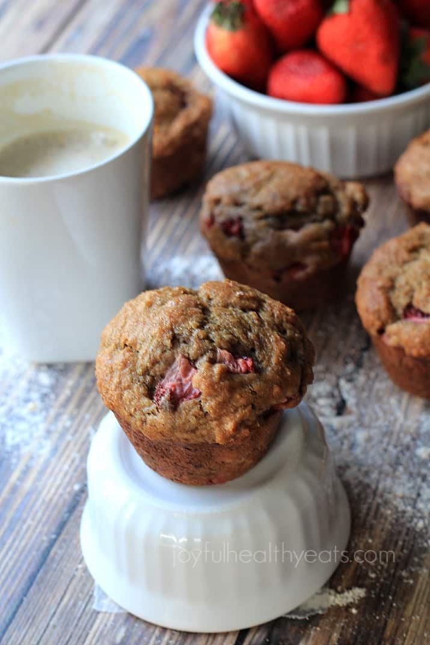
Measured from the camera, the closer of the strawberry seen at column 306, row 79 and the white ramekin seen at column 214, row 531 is the white ramekin.
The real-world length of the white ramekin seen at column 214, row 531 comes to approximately 95 millimeters.
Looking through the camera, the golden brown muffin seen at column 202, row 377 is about 425 millimeters away.
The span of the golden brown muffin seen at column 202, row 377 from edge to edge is 71 millimeters.
